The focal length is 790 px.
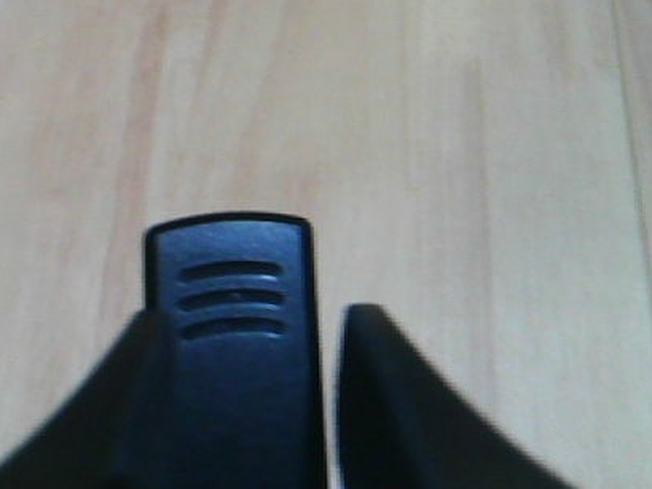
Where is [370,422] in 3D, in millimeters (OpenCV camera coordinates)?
(5, 21, 97)

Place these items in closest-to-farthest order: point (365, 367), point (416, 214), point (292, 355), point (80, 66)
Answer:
point (365, 367), point (292, 355), point (416, 214), point (80, 66)

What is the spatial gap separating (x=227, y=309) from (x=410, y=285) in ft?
0.39

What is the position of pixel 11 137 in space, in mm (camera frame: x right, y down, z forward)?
(-110, -37, 267)

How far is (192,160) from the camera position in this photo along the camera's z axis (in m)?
0.26

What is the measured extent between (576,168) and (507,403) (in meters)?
0.08

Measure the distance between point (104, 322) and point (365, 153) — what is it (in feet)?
0.33

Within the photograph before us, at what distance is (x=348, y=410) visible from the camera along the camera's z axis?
0.11 m

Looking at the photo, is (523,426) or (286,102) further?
(286,102)

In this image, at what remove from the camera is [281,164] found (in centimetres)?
26.3

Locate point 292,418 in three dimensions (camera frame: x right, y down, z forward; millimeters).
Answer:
(-5, 26, 121)

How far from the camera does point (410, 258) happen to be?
9.82 inches

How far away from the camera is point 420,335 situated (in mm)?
239

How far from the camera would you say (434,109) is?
10.81 inches

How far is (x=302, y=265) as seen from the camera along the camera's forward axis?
137 mm

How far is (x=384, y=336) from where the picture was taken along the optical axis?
0.11 metres

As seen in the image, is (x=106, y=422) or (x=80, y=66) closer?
(x=106, y=422)

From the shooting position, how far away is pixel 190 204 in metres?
0.26

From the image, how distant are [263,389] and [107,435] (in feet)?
0.15

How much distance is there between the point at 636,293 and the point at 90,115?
0.615 ft

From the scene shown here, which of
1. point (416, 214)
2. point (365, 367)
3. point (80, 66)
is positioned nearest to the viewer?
point (365, 367)

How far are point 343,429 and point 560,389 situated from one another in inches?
5.33
